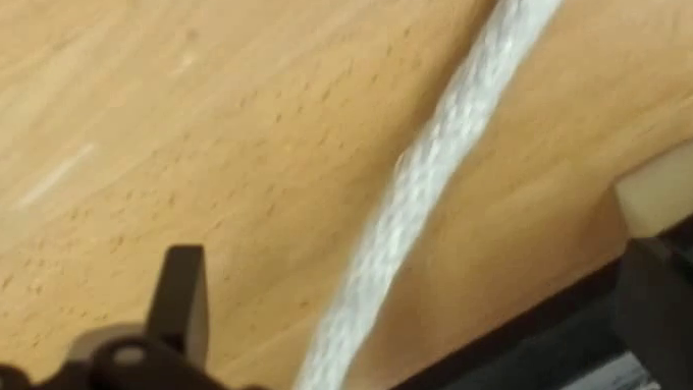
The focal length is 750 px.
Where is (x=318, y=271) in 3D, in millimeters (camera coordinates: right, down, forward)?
(-10, 28, 275)

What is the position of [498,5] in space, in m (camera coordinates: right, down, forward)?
(0.048, -0.060, 0.246)

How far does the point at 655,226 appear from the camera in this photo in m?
0.263

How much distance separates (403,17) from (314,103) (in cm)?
3.9

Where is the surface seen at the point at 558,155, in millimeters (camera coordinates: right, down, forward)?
(76, -14, 273)

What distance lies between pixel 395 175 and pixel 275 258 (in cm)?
5.3

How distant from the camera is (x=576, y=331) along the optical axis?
0.761ft

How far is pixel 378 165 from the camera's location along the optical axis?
26.3cm

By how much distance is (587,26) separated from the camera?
0.838 ft

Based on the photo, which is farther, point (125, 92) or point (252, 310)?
point (252, 310)

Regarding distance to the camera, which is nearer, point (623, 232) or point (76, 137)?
point (76, 137)

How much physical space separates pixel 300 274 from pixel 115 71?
0.096 m

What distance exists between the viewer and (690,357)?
0.439 ft

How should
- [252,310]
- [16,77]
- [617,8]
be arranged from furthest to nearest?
[252,310]
[617,8]
[16,77]

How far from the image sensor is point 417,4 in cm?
24.3

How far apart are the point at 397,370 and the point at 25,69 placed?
0.581 feet

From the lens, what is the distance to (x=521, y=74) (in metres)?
0.258

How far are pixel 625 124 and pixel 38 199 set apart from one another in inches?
8.07

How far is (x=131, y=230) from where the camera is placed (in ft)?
0.841

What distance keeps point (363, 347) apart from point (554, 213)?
3.51 inches

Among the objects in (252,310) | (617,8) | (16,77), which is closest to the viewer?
(16,77)

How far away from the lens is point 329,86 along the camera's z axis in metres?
0.248

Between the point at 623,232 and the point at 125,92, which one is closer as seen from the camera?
the point at 125,92
